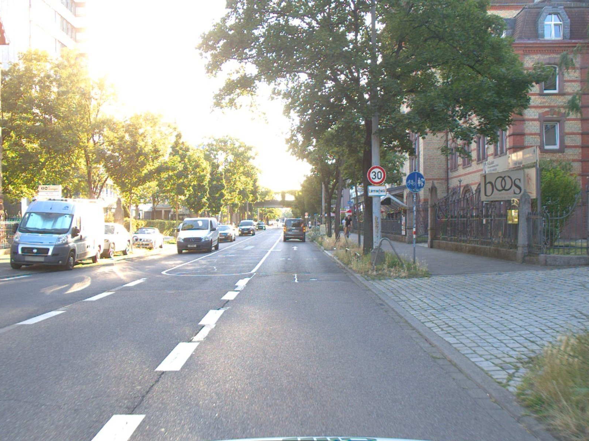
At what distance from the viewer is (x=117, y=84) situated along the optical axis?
47380 millimetres

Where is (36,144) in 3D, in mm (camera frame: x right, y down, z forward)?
(-19521, -5507, 45129)

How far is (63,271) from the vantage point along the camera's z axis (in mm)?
21513

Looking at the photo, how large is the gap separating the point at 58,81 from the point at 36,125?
423 cm

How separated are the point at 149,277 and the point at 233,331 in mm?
9251

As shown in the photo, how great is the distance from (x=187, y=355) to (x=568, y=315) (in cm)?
550

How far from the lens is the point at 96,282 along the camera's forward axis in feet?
52.2

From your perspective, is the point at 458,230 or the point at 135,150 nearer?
the point at 458,230

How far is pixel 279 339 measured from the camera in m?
7.74

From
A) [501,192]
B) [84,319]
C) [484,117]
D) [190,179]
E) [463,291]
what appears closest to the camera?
[84,319]

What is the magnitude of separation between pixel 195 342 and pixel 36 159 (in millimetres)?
40043

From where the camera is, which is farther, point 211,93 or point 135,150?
point 135,150

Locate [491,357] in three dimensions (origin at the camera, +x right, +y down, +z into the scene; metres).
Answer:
(2.18, 1.45, 6.58)

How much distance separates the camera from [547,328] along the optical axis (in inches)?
308

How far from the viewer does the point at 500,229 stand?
781 inches

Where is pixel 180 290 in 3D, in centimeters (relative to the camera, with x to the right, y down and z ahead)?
(-258, 152, 1348)

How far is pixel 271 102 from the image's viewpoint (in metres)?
26.5

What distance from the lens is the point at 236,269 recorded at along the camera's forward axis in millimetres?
19387

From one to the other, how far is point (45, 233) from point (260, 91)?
33.6ft

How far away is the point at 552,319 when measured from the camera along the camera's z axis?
27.3ft

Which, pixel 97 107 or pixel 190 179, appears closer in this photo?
pixel 97 107

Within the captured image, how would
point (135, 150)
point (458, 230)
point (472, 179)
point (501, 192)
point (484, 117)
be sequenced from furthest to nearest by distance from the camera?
1. point (472, 179)
2. point (135, 150)
3. point (458, 230)
4. point (501, 192)
5. point (484, 117)

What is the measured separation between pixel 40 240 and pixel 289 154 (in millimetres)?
28989
